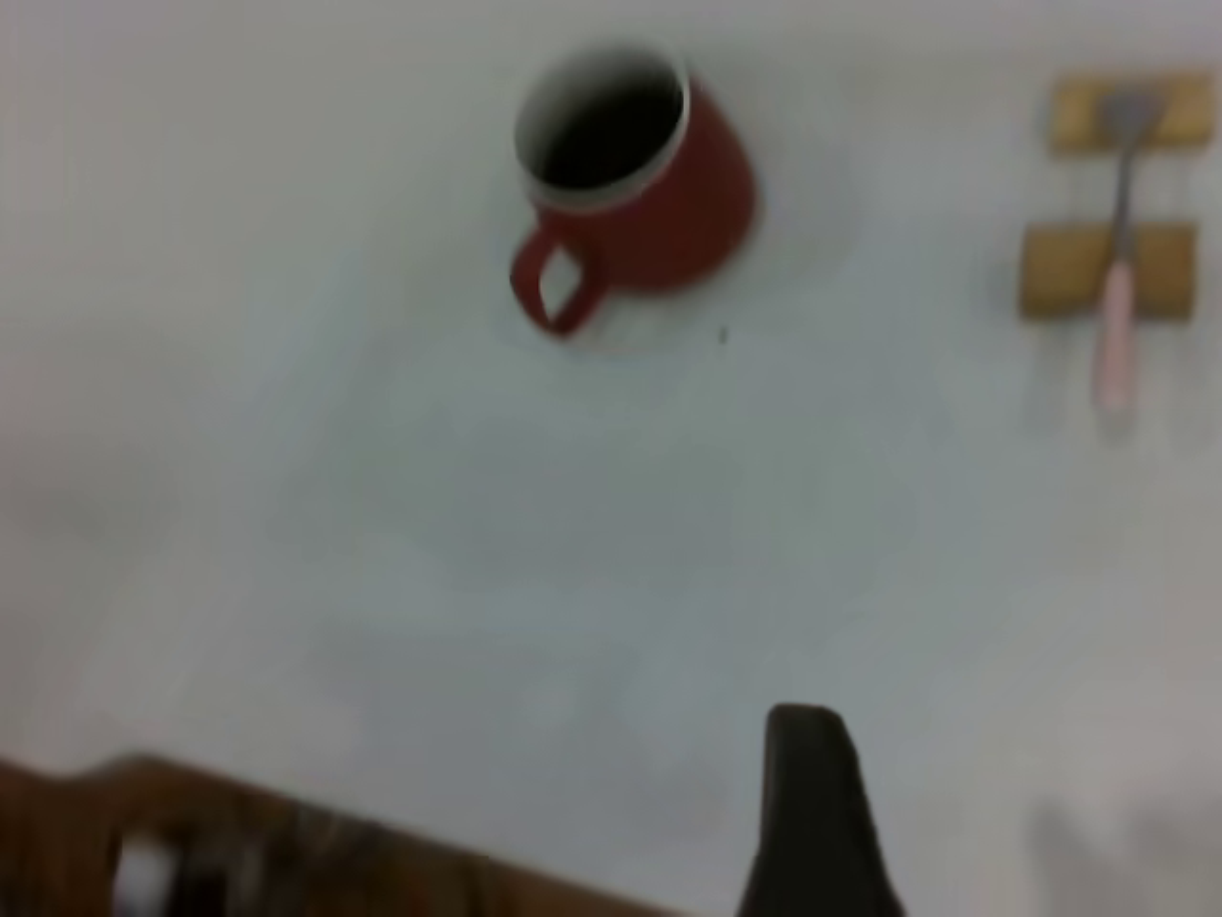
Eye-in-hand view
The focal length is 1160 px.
1. What gripper opening do I need for the cup near x=638, y=180?
[A] 0.030 meters
[B] 0.093 meters
[C] 0.053 meters
[B]
2. how far away is the cup near x=638, y=180 from the camera in this shot
[A] 0.454 meters
[B] 0.681 meters
[C] 0.303 meters
[A]
